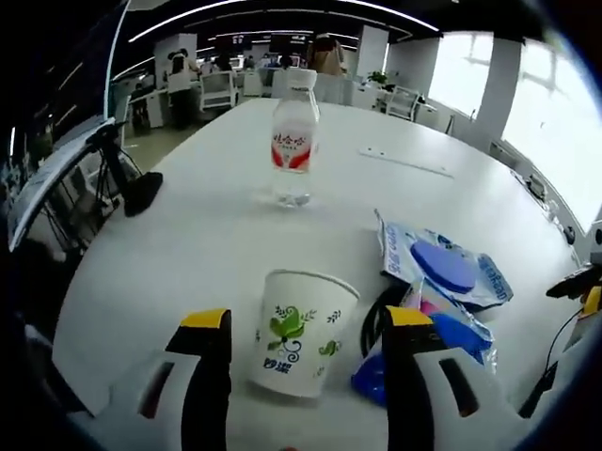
What's the distance to the smooth white bench located at (188, 244) from the camera position?
A) 43 cm B) 88 cm C) 21 cm
Answer: C
What's the distance to the point at (258, 352) from the camera position?
A) 16 cm B) 10 cm
Answer: B
What's the distance to the glossy blue packet located at (459, 334) from the camera position?
A) 6 cm B) 12 cm
Answer: B
What's the distance to the cup located at (301, 332) from the camera position?
A) 10 cm B) 4 cm C) 7 cm
Answer: A
What's the distance to the point at (230, 246) from the camera position?
A) 46 cm B) 21 cm
Answer: B
What's the distance to the point at (236, 69) from the camera position?
A) 93 cm B) 395 cm C) 244 cm D) 151 cm
Answer: C
What distance separates the point at (194, 148) from the camera?
A) 134 cm B) 72 cm C) 248 cm D) 39 cm
Answer: D
What's the camera depth reading for the point at (187, 207)?
A) 15 cm B) 25 cm
Answer: B
